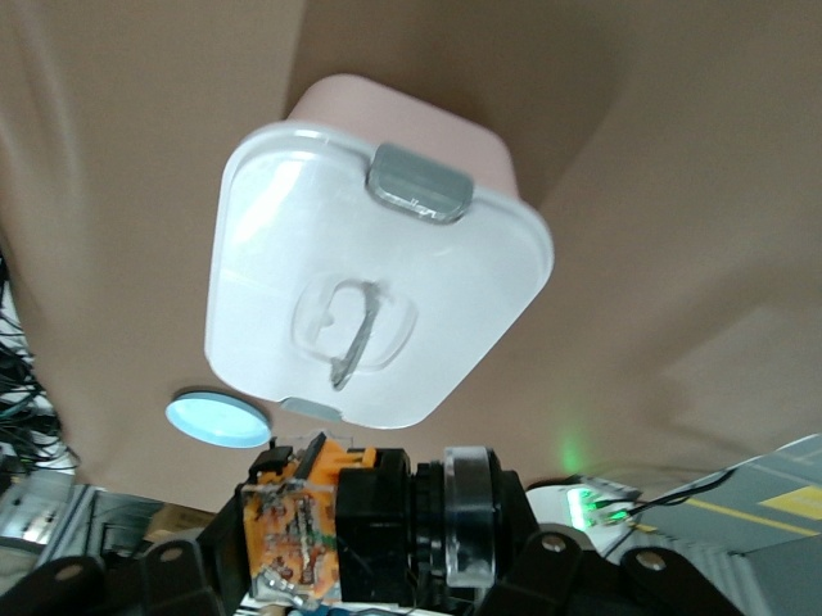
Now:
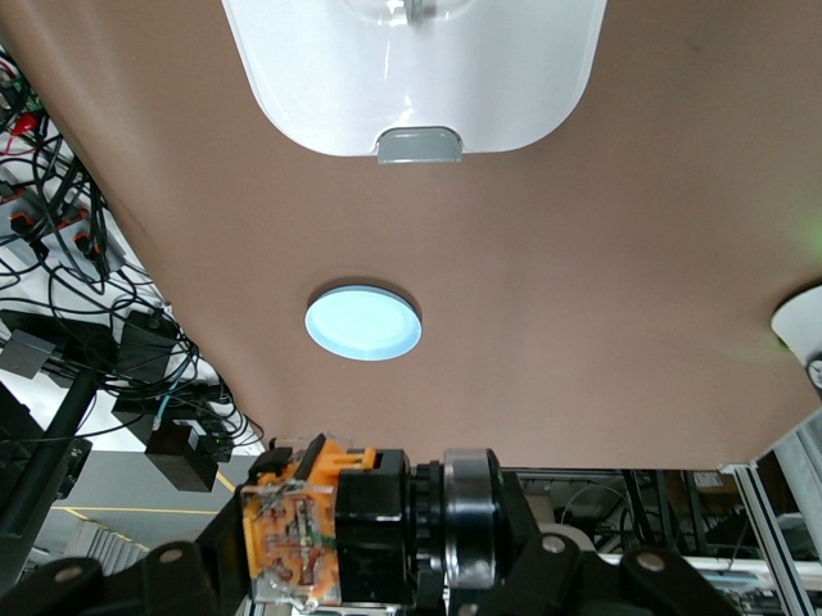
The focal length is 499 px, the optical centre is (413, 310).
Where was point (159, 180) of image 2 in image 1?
[76, 285]
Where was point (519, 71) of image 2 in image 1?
[391, 400]
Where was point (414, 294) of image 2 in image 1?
[271, 412]
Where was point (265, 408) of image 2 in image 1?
[91, 448]
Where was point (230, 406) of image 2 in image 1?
[54, 438]
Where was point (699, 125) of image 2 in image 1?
[506, 390]
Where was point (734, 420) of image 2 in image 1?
hidden
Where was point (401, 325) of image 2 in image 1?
[252, 427]
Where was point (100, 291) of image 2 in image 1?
out of view
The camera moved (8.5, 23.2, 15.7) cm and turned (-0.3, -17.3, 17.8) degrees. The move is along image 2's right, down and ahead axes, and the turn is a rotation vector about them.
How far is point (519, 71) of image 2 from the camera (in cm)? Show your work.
In image 1: (391, 400)
Lens distortion: small
Corrected for the turn = (391, 400) rotated by (0.3, 17.3, -17.8) degrees = (572, 379)
Shift in y = 379 − 71 = 308 px
Pixels from centre = 379 − 310 = 69 px
Depth = (focal length × move down − pixels from centre × move ahead) / shift = (499 × 23.2 − 69 × 15.7) / 308 = (11576.8 − 1083.3) / 308 = 10493.5 / 308 = 34.1 cm
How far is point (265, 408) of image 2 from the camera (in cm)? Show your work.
In image 1: (91, 448)
Lens distortion: small
Corrected for the turn = (91, 448) rotated by (0.3, 17.3, -17.8) degrees = (320, 489)
Shift in y = 489 − 408 = 81 px
Pixels from centre = 489 − 310 = 179 px
Depth = (focal length × move down − pixels from centre × move ahead) / shift = (499 × 23.2 − 179 × 15.7) / 81 = (11576.8 − 2810.3) / 81 = 8766.5 / 81 = 108.2 cm
